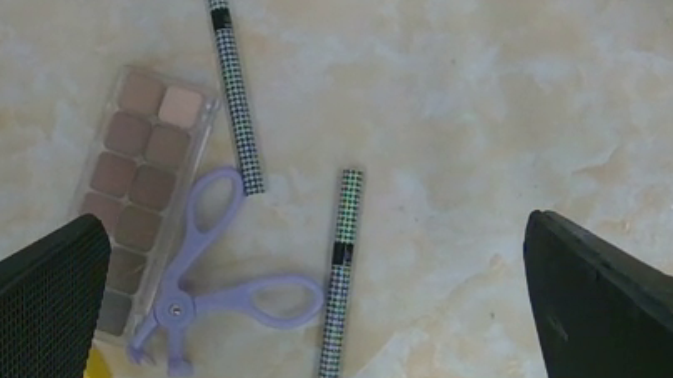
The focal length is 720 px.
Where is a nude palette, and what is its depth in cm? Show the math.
Position in the image: (149, 145)
Edge pixels: (79, 189), (181, 221)
Span in the image = sqrt((181 - 79)^2 + (221 - 189)^2) = 107 px
True span: about 5.4 cm
Depth = focal length * true span / span in the image = 720 * 5.4 / 107 = 36.3 cm
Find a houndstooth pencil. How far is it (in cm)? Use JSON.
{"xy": [348, 187], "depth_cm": 34.4}
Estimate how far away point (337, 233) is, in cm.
34.2
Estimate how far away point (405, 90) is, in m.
0.36
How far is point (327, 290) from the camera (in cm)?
34.5
